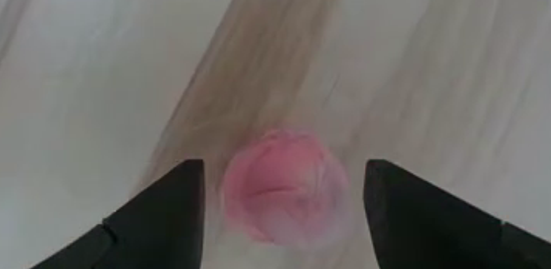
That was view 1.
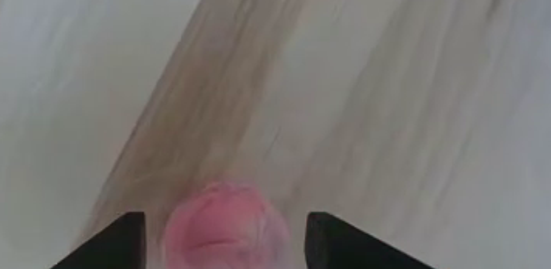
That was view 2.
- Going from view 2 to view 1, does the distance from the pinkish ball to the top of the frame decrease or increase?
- decrease
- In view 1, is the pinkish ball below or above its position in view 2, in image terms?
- above
